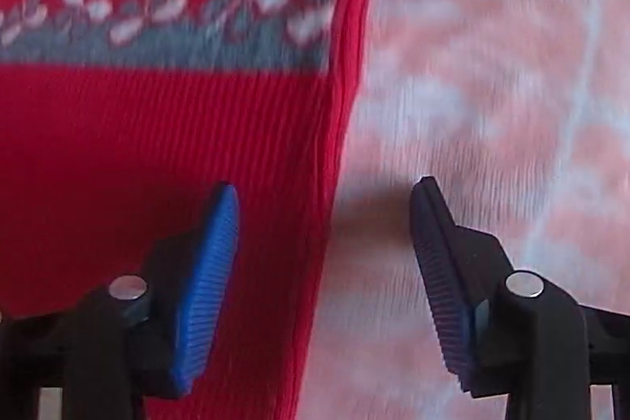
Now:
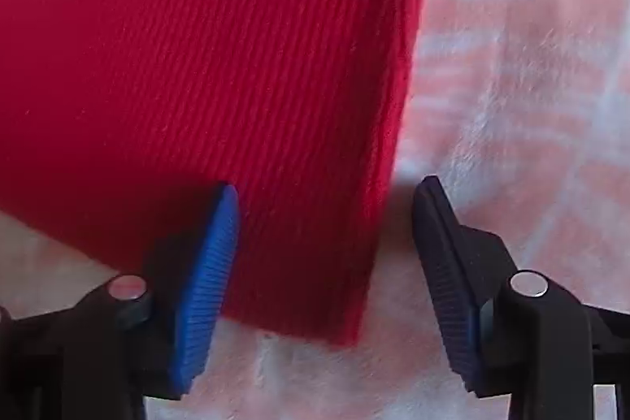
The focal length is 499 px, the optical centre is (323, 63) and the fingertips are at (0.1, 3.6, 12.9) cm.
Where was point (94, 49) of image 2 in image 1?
[49, 174]
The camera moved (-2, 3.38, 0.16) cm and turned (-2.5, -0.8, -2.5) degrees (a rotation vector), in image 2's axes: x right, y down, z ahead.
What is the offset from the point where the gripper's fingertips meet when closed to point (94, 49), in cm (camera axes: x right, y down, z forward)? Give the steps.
In image 1: (49, 174)
Lens distortion: too large to triangulate
Estimated depth ≈ 16.1 cm
Right of the camera ≈ -8.0 cm
Down from the camera ≈ -0.5 cm
Offset = (right, down, depth) - fingertips = (-8.0, -0.5, 16.1) - (0.1, 3.6, 12.9) = (-8.1, -4.1, 3.2) cm
Between the fingers? no
